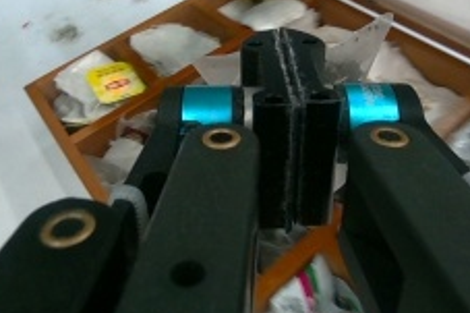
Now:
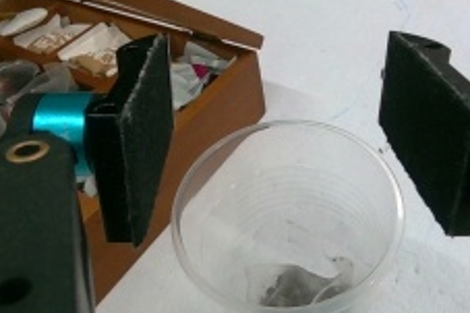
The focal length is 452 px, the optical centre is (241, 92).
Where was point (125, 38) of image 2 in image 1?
[406, 64]
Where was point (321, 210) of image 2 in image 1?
out of view
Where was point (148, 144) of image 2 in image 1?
on the gripper
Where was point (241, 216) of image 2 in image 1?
out of view
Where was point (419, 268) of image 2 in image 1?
out of view
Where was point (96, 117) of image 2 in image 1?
on the gripper
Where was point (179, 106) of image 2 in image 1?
out of view
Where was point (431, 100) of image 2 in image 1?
on the gripper
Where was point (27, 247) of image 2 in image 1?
on the gripper
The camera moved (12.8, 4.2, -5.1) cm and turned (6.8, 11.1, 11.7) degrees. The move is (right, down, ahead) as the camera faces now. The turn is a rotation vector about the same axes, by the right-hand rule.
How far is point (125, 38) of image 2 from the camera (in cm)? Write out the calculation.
In image 1: (406, 64)
Lens distortion: small
Corrected for the turn = (406, 64) rotated by (-6.8, -11.1, -11.7) degrees = (309, 95)
Disparity in x = 309 - 125 = 184 px
Pixels from centre = 309 - 241 = 68 px
Depth = (focal length * move right - pixels from centre * move ahead) / disparity = (452 * 12.8 - 68 * (-5.1)) / 184 = (5785.6 - (-346.8)) / 184 = 6132.4 / 184 = 33.3 cm
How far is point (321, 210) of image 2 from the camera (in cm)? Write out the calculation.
In image 1: out of view, so can't triangulate
Depth by eye ≈ 17.9 cm
